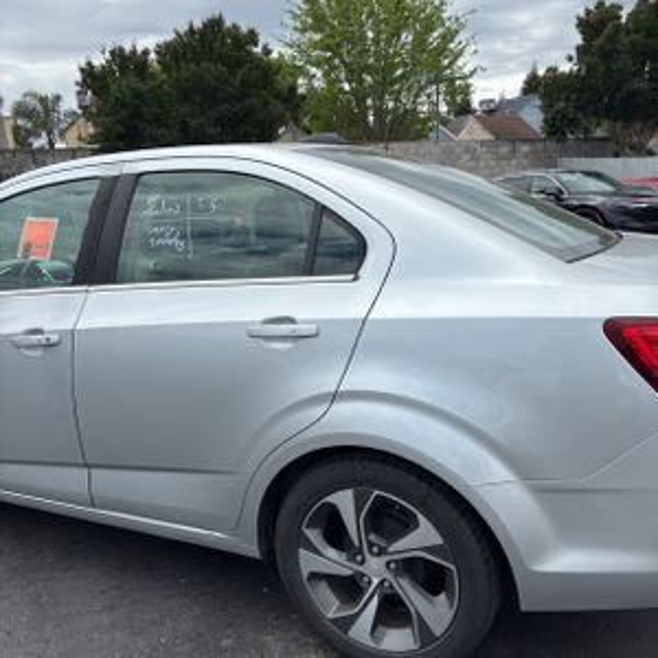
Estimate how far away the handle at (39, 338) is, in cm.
212.1
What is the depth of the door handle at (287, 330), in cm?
174.4
